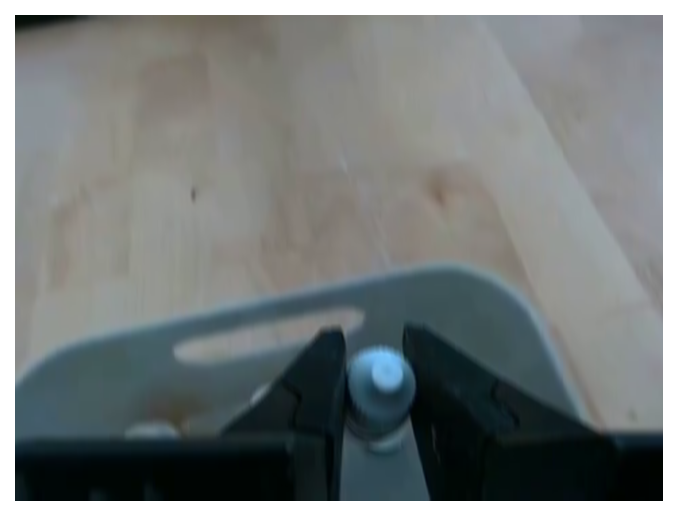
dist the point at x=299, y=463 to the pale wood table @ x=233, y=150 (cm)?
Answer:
around 22.2 cm
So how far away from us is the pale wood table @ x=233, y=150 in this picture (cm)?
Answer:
around 23.8 cm
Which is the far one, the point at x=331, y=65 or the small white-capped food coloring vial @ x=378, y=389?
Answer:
the point at x=331, y=65
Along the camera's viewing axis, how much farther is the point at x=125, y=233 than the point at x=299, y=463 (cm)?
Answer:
around 17.9 cm
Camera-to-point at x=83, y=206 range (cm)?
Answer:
around 22.7 cm
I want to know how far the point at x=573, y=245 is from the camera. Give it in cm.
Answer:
around 19.9 cm
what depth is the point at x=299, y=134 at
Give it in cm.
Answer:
around 24.1 cm
